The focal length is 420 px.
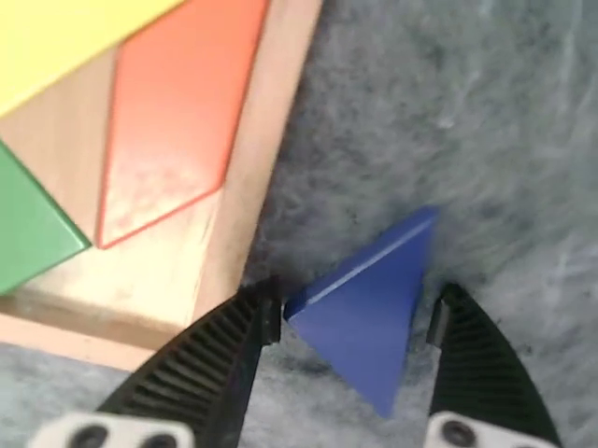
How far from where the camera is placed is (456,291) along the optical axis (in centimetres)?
11.5

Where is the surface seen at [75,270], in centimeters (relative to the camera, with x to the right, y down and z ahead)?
(-6.1, 1.4, 11.9)

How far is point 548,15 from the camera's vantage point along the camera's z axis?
9.2 cm

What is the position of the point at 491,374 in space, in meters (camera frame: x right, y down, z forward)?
(0.041, 0.032, 0.088)

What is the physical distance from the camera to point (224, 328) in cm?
10.2

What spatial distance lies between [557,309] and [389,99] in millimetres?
78

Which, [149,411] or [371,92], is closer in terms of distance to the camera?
[149,411]

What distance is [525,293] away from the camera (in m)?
0.120

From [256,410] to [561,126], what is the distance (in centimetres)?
12.2

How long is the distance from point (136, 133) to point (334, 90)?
0.047 metres

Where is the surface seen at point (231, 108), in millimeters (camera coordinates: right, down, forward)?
(-14, -25, 94)

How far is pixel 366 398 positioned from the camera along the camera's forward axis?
0.132 m

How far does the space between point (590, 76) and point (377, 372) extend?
3.71 inches

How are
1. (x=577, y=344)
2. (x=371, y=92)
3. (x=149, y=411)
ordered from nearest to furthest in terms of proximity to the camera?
(x=149, y=411)
(x=371, y=92)
(x=577, y=344)

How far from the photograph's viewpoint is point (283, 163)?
109mm

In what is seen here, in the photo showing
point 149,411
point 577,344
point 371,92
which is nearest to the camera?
point 149,411

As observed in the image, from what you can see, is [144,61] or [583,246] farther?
[583,246]

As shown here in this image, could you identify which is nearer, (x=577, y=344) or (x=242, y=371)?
(x=242, y=371)

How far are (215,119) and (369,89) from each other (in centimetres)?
3.7

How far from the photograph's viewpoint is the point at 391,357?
124 mm

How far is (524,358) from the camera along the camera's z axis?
130 millimetres

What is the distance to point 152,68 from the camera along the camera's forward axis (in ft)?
0.301

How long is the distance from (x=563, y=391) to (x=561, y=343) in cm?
2.0
